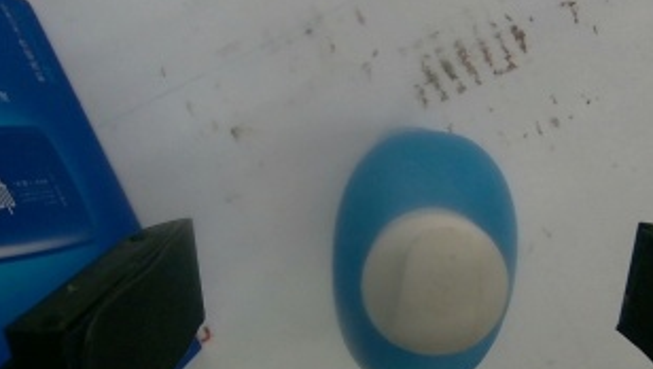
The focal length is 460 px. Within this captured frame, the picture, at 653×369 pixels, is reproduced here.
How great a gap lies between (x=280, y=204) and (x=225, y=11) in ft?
0.400

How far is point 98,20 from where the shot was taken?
29.9 centimetres

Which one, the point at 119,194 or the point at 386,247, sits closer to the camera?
the point at 386,247

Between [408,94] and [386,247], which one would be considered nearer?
[386,247]

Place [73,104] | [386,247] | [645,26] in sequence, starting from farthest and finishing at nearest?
[73,104]
[645,26]
[386,247]

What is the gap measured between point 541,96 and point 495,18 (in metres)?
0.054

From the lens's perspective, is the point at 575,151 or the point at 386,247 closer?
the point at 386,247

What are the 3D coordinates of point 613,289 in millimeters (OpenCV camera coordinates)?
(184, 67, 277)

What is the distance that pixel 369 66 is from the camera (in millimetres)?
281

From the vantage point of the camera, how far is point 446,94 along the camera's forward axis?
0.907 feet

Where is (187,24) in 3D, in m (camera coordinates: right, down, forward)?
(-0.084, -0.097, 0.293)

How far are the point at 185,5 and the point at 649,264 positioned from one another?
0.284 metres

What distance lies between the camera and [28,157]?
0.796ft

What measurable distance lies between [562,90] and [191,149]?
23.1 cm

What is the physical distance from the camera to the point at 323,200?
0.960ft

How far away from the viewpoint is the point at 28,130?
250mm

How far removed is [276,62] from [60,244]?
6.07 inches

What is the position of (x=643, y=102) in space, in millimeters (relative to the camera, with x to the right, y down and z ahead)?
(191, -49, 263)

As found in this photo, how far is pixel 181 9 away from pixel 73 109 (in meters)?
0.090

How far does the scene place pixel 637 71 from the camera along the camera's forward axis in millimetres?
262

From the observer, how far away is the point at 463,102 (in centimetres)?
27.6

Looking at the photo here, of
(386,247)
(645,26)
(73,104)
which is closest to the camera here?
(386,247)

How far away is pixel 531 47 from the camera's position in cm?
26.8
